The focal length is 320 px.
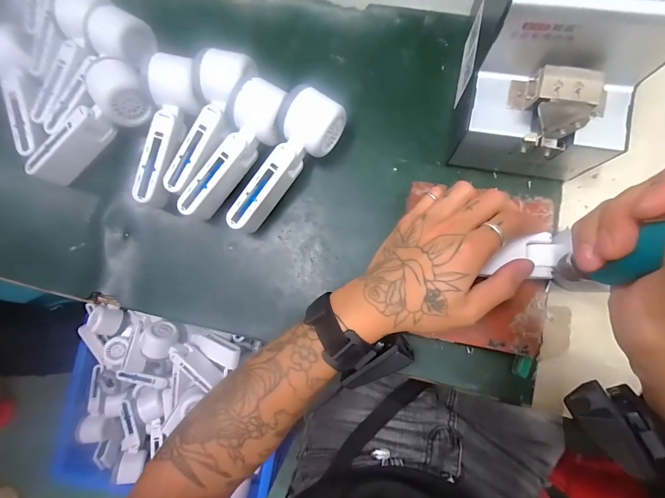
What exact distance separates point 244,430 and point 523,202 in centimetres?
31.7

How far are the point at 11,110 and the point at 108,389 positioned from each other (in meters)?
0.55

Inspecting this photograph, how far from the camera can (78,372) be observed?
0.64 metres

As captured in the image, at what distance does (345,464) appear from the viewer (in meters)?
0.40

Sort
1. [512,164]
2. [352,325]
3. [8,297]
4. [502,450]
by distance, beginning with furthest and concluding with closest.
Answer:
[8,297]
[502,450]
[512,164]
[352,325]

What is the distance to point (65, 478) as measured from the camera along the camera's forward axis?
60.1 cm

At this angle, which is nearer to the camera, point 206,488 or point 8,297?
point 206,488

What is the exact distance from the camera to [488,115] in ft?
0.88

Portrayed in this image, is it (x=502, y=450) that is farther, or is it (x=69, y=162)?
(x=502, y=450)

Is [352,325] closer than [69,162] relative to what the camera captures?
Yes

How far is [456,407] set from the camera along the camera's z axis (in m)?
0.46

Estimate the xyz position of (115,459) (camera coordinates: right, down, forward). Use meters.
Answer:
(-0.442, 0.428, 0.646)

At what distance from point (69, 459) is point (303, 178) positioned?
2.409 feet

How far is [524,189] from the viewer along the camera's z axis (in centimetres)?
33.3

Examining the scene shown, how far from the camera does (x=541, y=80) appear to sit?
24.2 centimetres

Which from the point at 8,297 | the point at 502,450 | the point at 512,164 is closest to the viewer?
the point at 512,164

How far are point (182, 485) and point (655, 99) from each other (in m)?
0.58

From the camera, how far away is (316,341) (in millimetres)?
262

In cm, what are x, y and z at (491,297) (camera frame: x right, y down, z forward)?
(12.3, 3.8, 24.6)

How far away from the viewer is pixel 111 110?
342mm

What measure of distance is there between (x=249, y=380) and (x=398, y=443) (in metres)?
0.25

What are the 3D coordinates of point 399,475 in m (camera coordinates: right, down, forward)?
(0.079, 0.270, 0.379)

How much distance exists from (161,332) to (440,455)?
48.3 centimetres
